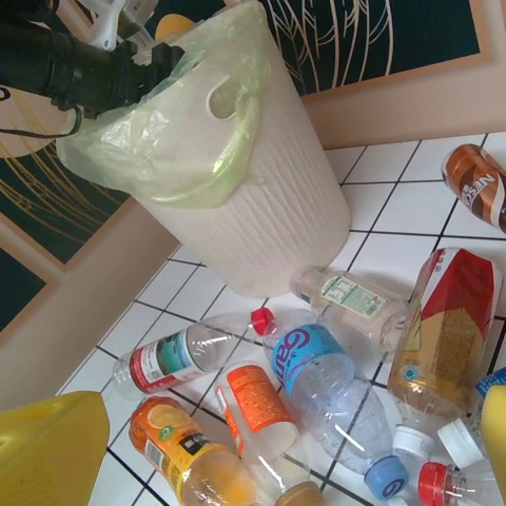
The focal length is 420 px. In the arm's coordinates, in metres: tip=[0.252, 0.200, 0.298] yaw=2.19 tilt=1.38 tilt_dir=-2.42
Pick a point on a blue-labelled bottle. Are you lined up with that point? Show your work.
Blue-labelled bottle: pixel (332, 381)
Going straight down, the gripper lands: below the picture
Offset right in the picture ≈ -0.076 m
Offset up in the picture ≈ 0.171 m
Picture right, in the arm's axes = (cos(yaw), sin(yaw)) = (cos(2.19), sin(2.19)) = (-0.580, 0.814)
Picture up, in the arm's axes = (-sin(yaw), cos(yaw)) = (-0.814, -0.580)
Move = offset right * picture right + offset up * picture up = -0.076 * (-0.580, 0.814) + 0.171 * (-0.814, -0.580) = (-0.095, -0.161) m
New position = tip + move = (0.252, 0.200) + (-0.095, -0.161) = (0.157, 0.039) m
Length of the move = sqrt((-0.095)^2 + (-0.161)^2) = 0.187 m
Lined up (within 0.02 m)? 0.187 >= 0.02, so no
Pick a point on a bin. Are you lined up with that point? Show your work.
Bin: pixel (265, 201)
Going straight down, the gripper lands: below the picture
Offset right in the picture ≈ -0.096 m
Offset up in the picture ≈ 0.352 m
Picture right, in the arm's axes = (cos(yaw), sin(yaw)) = (cos(2.19), sin(2.19)) = (-0.580, 0.814)
Picture up, in the arm's axes = (-sin(yaw), cos(yaw)) = (-0.814, -0.580)
Move = offset right * picture right + offset up * picture up = -0.096 * (-0.580, 0.814) + 0.352 * (-0.814, -0.580) = (-0.231, -0.282) m
New position = tip + move = (0.252, 0.200) + (-0.231, -0.282) = (0.021, -0.082) m
Length of the move = sqrt((-0.231)^2 + (-0.282)^2) = 0.365 m
Lined up (within 0.02 m)? 0.365 >= 0.02, so no
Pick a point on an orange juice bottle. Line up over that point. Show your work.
Orange juice bottle: pixel (185, 454)
Going straight down, the gripper lands: below the picture
Offset right in the picture ≈ -0.229 m
Offset up in the picture ≈ 0.137 m
Picture right, in the arm's axes = (cos(yaw), sin(yaw)) = (cos(2.19), sin(2.19)) = (-0.580, 0.814)
Picture up, in the arm's axes = (-sin(yaw), cos(yaw)) = (-0.814, -0.580)
Move = offset right * picture right + offset up * picture up = -0.229 * (-0.580, 0.814) + 0.137 * (-0.814, -0.580) = (0.021, -0.266) m
New position = tip + move = (0.252, 0.200) + (0.021, -0.266) = (0.273, -0.066) m
Length of the move = sqrt(0.021^2 + (-0.266)^2) = 0.267 m
Lined up before the move (within 0.02 m)? 0.267 >= 0.02, so no
